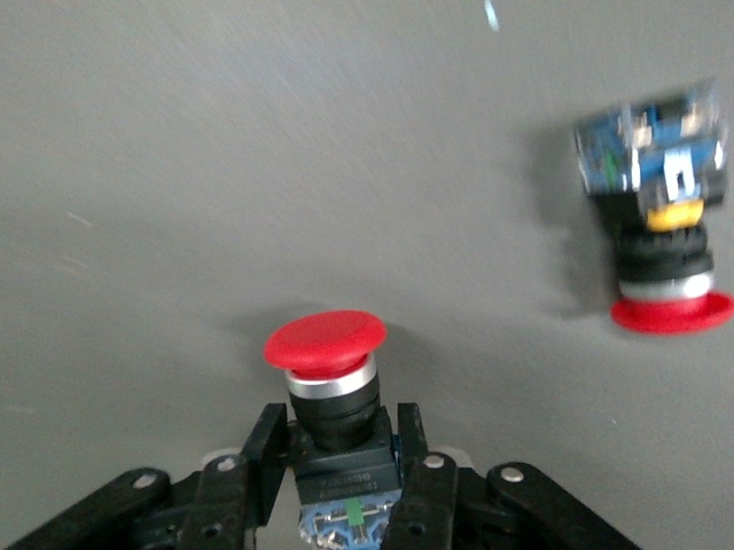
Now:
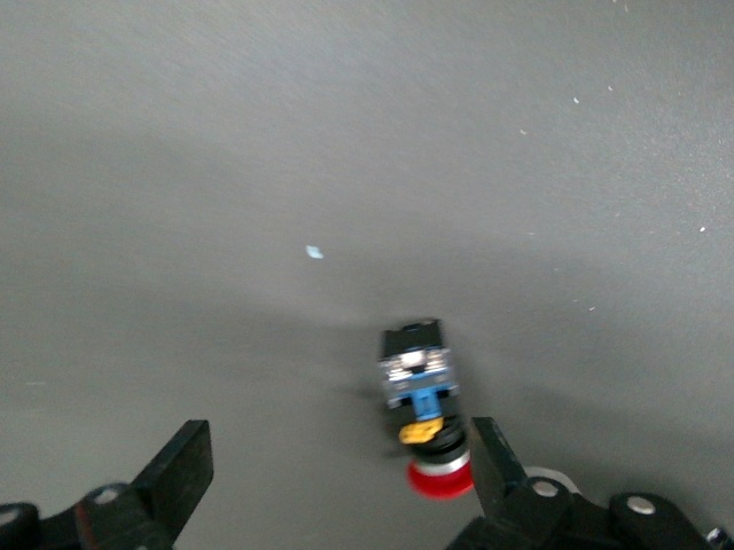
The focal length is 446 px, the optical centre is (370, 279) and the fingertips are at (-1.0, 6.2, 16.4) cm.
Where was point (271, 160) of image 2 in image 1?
out of view
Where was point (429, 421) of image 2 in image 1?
[686, 204]
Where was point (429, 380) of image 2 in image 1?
[686, 141]
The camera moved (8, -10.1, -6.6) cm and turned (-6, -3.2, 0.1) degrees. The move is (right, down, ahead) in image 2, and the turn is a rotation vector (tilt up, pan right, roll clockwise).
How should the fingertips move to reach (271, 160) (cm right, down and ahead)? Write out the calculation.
Same point in image 1: out of view, so can't triangulate
Estimated depth ≈ 20.3 cm
Right of the camera = (x - centre x) · depth / focal length = (271 - 370) · 20.3 / 446 = -4.5 cm
Down from the camera = (y - centre y) · depth / focal length = (160 - 279) · 20.3 / 446 = -5.4 cm
From the fingertips = (right, down, depth) - fingertips = (-4.5, -5.4, 20.3) - (-1.0, 6.2, 16.4) = (-3.5, -11.6, 3.9) cm
Is that point where the fingertips would close? no
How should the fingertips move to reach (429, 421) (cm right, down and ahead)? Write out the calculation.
Same point in image 1: (686, 204)
Lens distortion: small
With the camera's turn undone = (686, 204) rotated by (6, 3.2, -0.1) degrees = (733, 150)
Disparity in x = 733 - 429 = 304 px
Pixels from centre = 733 - 370 = 363 px
Depth = (focal length · move right - pixels from centre · move ahead) / disparity = (446 · 8 - 363 · (-6.6)) / 304 = (3568 - (-2395.8)) / 304 = 5963.8 / 304 = 19.6 cm
Right of the camera = (x - centre x) · depth / focal length = (429 - 370) · 19.6 / 446 = 2.6 cm
Down from the camera = (y - centre y) · depth / focal length = (421 - 279) · 19.6 / 446 = 6.2 cm
From the fingertips = (right, down, depth) - fingertips = (2.6, 6.2, 19.6) - (-1.0, 6.2, 16.4) = (3.6, 0.0, 3.2) cm
Is that point where the fingertips would close? no
